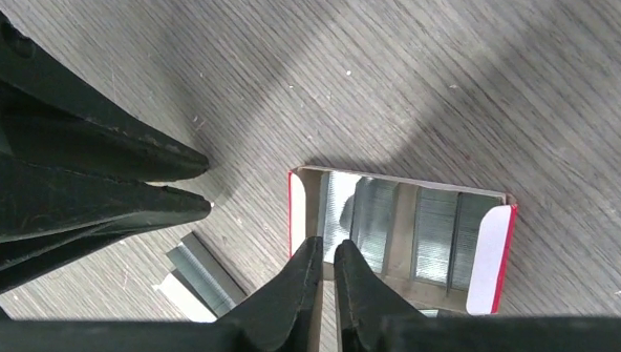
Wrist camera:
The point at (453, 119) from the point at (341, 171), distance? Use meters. roughly 0.040m
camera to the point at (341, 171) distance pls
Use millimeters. roughly 152mm
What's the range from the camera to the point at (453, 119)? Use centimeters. roughly 13.5cm
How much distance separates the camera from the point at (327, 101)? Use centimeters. roughly 15.0cm
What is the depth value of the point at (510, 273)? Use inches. roughly 5.6in
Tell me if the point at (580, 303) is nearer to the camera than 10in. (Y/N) Y
